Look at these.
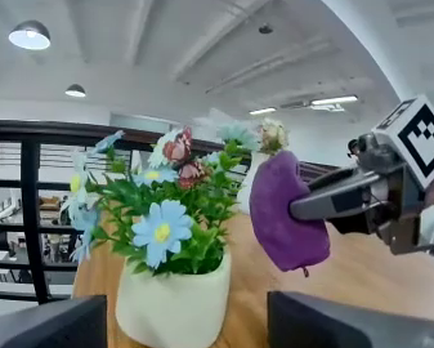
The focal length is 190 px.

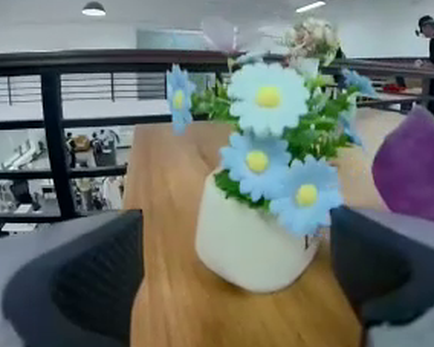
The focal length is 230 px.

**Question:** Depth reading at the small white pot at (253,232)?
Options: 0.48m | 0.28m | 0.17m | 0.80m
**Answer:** 0.17m

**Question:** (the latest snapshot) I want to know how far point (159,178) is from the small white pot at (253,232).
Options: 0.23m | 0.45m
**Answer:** 0.23m

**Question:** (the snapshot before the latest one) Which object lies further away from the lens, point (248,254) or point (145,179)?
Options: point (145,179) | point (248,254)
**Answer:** point (248,254)

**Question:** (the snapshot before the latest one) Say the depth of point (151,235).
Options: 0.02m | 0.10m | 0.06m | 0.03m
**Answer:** 0.10m

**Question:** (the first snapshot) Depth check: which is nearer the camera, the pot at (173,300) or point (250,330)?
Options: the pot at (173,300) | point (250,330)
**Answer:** the pot at (173,300)

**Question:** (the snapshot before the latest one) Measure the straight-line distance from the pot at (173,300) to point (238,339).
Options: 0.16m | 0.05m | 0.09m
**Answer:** 0.09m

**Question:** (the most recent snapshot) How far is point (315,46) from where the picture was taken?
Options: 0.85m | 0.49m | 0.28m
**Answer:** 0.49m

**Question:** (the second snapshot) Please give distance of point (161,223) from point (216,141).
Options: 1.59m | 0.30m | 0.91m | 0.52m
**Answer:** 0.30m

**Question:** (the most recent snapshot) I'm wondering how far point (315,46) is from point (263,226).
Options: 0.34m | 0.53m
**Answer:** 0.53m

